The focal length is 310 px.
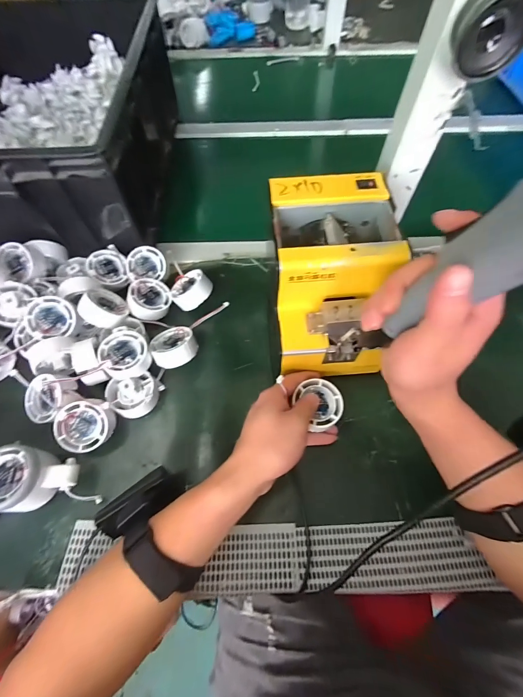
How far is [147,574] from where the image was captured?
23.7 centimetres

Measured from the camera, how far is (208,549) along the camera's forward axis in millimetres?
258

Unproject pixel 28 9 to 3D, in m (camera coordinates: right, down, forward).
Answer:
(-0.459, -0.668, 0.608)

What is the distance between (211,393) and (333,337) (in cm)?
16.6

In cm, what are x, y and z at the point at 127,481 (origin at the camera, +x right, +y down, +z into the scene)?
(-14.6, 14.6, 33.6)

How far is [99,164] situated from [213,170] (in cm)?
82.0

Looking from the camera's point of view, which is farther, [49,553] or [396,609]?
[396,609]

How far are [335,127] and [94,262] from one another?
0.564 meters

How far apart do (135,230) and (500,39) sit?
412 millimetres

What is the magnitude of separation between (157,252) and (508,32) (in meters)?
0.400

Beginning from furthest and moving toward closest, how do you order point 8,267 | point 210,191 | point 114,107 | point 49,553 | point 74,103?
point 210,191 → point 74,103 → point 8,267 → point 114,107 → point 49,553

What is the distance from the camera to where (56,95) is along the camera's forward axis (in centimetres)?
60.9

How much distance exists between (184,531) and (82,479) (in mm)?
153

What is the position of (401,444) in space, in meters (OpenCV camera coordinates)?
(0.155, 0.106, 0.341)

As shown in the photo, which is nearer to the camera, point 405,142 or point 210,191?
point 405,142

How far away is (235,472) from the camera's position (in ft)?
0.842

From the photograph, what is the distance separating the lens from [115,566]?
25.6 cm

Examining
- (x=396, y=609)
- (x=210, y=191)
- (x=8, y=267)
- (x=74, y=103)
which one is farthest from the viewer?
(x=210, y=191)

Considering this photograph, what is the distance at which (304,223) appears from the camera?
33.3 cm

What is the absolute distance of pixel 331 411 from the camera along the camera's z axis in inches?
13.03

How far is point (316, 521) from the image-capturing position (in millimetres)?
308

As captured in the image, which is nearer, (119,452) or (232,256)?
(119,452)

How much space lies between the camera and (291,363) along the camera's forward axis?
333 mm
